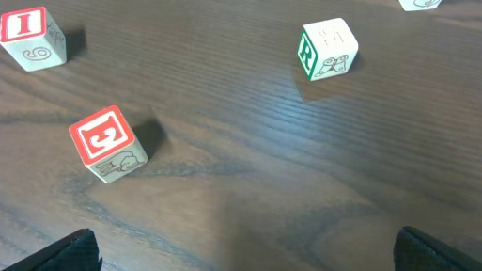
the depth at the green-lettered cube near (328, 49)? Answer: About 0.21 m.
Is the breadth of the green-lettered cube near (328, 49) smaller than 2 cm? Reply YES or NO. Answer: NO.
